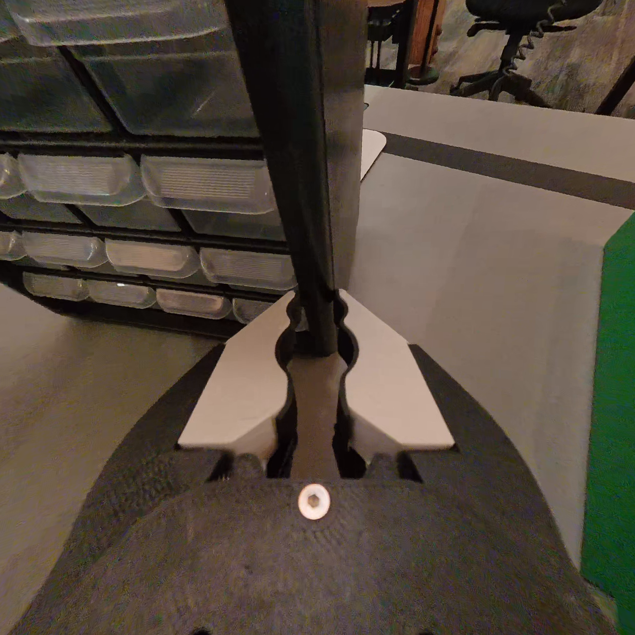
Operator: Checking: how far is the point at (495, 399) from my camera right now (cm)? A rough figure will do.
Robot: 19
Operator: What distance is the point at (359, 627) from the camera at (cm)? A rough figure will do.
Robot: 4
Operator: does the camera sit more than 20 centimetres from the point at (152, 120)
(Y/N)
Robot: N
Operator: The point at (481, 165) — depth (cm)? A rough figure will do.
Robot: 32
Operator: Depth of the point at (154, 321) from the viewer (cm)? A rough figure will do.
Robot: 23
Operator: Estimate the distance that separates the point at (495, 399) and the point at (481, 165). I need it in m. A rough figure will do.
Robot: 0.29
